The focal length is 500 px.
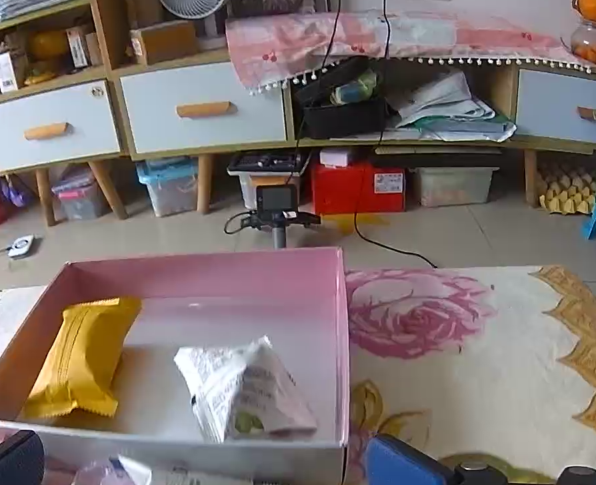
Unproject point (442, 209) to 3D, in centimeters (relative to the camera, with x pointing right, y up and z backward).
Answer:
(37.6, 9.3, -125.3)

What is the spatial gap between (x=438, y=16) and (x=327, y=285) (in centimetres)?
100.3

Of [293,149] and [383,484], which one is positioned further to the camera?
[293,149]

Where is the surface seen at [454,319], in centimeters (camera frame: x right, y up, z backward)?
(13.4, -6.1, -40.4)

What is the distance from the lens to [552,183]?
1.284 meters

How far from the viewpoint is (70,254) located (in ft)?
3.783

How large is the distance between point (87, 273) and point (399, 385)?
29.2 cm

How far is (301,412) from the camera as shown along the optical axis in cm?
30.2

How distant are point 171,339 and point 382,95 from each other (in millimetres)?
889

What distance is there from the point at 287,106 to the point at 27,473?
1.078 metres

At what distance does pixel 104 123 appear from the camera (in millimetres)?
1107

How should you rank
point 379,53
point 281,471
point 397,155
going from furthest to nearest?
1. point 397,155
2. point 379,53
3. point 281,471

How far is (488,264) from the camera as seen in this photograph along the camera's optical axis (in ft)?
3.451

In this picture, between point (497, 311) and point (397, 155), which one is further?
point (397, 155)

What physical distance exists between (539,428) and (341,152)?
0.956 metres

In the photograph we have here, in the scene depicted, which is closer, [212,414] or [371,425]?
[212,414]

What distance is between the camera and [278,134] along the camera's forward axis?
1.147 m

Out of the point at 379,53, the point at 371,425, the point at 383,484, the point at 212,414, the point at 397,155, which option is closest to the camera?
the point at 383,484

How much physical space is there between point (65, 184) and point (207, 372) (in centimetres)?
113.8

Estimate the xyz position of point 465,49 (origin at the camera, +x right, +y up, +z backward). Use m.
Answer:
(0.398, 0.452, -1.044)

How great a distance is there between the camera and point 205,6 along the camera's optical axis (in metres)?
1.092

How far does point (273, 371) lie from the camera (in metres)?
0.300

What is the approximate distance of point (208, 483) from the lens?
235mm
